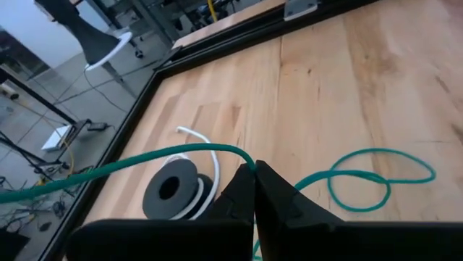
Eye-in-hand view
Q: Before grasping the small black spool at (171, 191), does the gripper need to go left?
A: yes
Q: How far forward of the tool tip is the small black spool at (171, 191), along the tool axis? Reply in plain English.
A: To be level with the small black spool at (171, 191), the gripper must still advance 10.9 cm.
